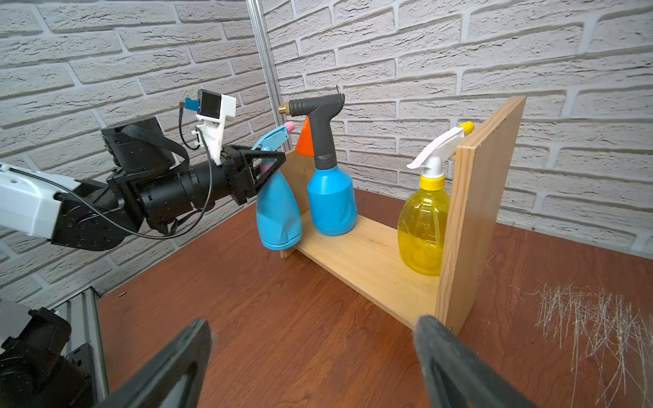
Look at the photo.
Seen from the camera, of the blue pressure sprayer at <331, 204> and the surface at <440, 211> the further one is the blue pressure sprayer at <331, 204>.
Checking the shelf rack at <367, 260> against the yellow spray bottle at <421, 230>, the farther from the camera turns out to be the shelf rack.
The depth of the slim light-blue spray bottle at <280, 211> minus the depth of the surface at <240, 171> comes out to 0.081 metres.
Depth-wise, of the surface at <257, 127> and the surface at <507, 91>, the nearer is the surface at <507, 91>.
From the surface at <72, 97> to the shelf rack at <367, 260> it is 0.741 metres.
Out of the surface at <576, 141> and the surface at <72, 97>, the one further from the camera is the surface at <72, 97>.
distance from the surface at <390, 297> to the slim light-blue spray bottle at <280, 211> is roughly 0.221 metres
